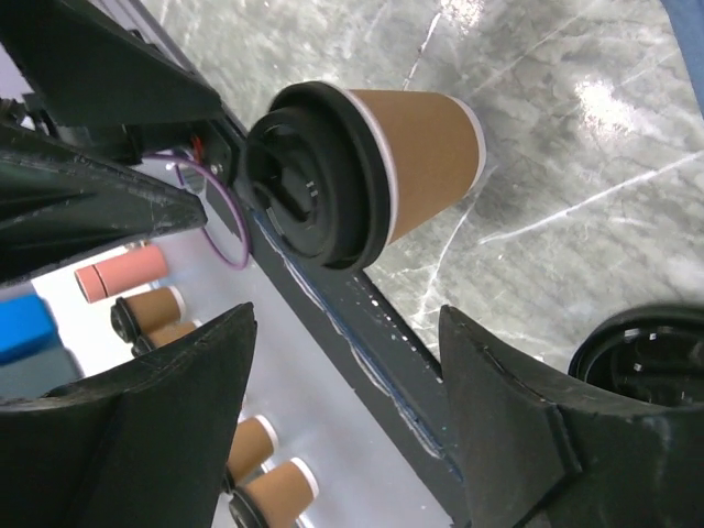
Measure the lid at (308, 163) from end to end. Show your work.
Physical size ~ 7.7 cm
Edge pixels: (269, 114), (380, 252)
Apparent size = sqrt((380 - 269)**2 + (252 - 114)**2) = 177 px
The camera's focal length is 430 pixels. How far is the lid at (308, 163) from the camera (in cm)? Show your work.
Distance = focal length * physical size / apparent size = 430 * 7.7 / 177 = 18.7 cm
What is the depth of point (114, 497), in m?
0.07
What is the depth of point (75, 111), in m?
0.19
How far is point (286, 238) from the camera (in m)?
0.22
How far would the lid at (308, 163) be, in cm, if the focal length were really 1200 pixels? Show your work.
Distance = focal length * physical size / apparent size = 1200 * 7.7 / 177 = 52.2 cm
